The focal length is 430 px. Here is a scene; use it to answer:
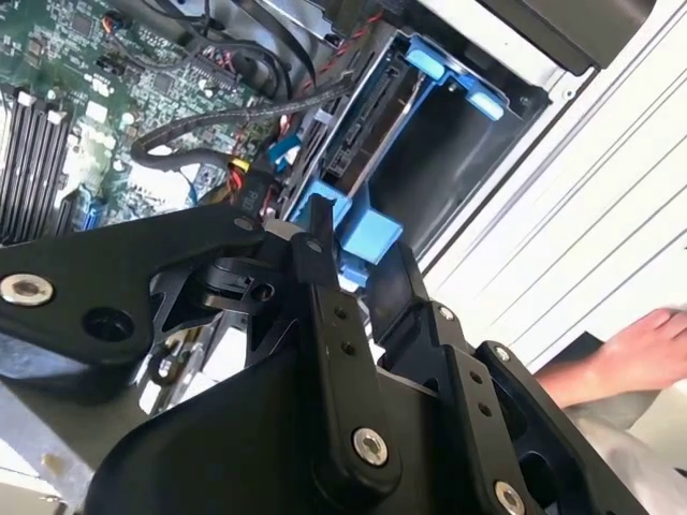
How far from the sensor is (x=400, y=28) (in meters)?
0.168

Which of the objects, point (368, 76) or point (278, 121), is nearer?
point (368, 76)

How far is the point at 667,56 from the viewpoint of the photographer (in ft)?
0.992

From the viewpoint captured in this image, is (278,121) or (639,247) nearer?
(278,121)

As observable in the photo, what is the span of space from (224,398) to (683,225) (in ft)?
1.478

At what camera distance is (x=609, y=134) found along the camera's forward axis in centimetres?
33.2

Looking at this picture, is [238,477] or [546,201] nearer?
[238,477]

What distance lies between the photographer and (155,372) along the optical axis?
0.399 metres

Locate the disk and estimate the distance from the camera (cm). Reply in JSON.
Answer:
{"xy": [370, 122], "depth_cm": 19.1}

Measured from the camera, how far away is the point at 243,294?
0.111 m

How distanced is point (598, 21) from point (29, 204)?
408 mm

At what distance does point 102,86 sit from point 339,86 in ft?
0.668

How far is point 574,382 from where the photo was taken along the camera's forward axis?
1.974 ft

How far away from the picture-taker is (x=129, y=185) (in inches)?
13.26

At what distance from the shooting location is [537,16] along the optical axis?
0.490 ft

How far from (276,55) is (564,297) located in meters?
0.346

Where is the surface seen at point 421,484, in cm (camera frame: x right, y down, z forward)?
(1.3, 3.9, 7.2)

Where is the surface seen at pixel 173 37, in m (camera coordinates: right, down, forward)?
(-0.117, -0.152, 0.292)
